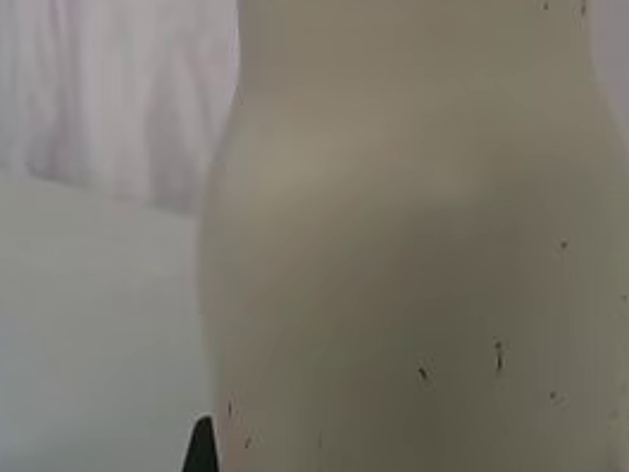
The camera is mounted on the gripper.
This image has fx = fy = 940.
how much further is the spot at [170, 94] than the spot at [346, 101] from the cam
In cm, please. Reply in plain English.

By about 57.0 cm.

Which is closer to where the photo was taken from, the spot at [113, 96] or the spot at [148, 382]? Reply in plain English.

Pretty sure it's the spot at [148, 382].

How far back from the lens is the spot at [432, 289]? In cm, please. Reply in plain English.

Its depth is about 11.7 cm.

I want to know how far the spot at [117, 199] is from the camera. In cm, please. Reply in plain English.

Its depth is about 75.3 cm.

what depth is the spot at [136, 84] at
In cm, please. Reply in plain English.

It's about 69.9 cm away.

